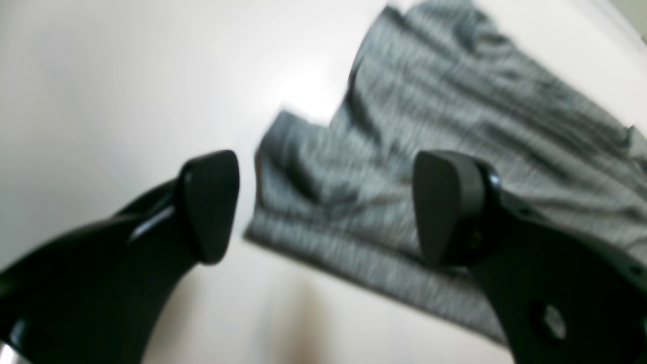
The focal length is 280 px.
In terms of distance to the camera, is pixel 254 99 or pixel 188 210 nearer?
pixel 188 210

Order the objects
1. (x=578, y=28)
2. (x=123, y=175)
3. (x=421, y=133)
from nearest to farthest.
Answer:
(x=123, y=175) < (x=421, y=133) < (x=578, y=28)

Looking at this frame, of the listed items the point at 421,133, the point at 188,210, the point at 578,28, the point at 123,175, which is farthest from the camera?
the point at 578,28

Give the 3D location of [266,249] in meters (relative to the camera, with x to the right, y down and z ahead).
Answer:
(-0.043, 0.044, 0.189)

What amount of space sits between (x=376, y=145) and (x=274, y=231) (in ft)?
0.363

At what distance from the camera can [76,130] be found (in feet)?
0.582

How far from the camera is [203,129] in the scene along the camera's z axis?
0.658 feet

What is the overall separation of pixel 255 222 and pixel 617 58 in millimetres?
538

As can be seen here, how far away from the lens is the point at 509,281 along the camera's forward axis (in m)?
0.068

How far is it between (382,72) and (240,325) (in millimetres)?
240

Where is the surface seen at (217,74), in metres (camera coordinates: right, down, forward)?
(-0.088, -0.088, 0.217)

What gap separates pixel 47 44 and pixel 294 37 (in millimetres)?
179

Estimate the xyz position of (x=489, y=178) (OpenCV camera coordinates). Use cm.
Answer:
(4.3, -0.2, 7.4)

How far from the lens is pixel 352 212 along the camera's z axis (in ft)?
0.692

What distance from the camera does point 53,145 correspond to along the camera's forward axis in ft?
0.562

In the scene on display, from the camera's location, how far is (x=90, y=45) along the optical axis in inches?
7.69

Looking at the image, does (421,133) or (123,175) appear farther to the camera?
(421,133)

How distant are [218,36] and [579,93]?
0.415 metres

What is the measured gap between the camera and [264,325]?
0.176 m

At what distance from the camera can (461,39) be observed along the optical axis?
0.998 feet

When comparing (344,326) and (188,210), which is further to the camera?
(344,326)

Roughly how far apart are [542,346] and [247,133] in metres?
0.199

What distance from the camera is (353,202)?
0.213m
